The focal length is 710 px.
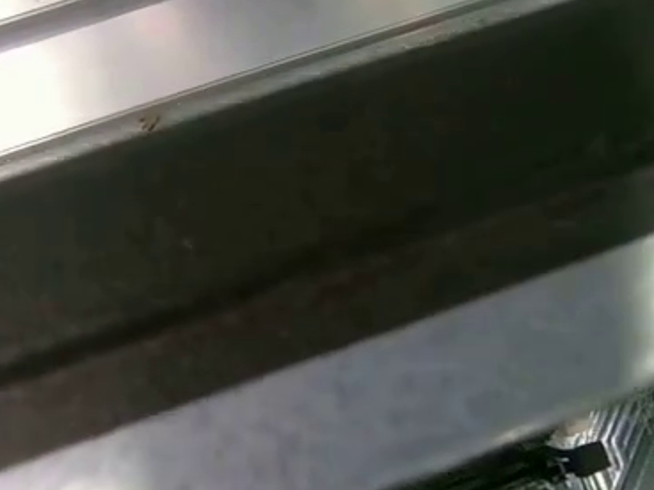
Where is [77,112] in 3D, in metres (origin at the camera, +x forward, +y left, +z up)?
(0.216, 0.076, 0.040)

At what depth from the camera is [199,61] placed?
22.2 cm

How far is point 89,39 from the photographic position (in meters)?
0.220

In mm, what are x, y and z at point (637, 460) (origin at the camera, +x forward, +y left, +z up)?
(181, -81, -56)

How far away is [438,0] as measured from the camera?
22.9cm

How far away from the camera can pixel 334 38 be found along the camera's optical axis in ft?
0.738

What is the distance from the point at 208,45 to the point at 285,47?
24mm

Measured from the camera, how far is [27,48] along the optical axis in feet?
0.717

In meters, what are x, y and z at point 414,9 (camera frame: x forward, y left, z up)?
(0.228, -0.028, 0.075)

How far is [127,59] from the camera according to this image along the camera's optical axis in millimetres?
220

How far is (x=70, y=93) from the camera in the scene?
217 millimetres

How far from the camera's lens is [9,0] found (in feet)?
0.722

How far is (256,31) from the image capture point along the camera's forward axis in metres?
0.225
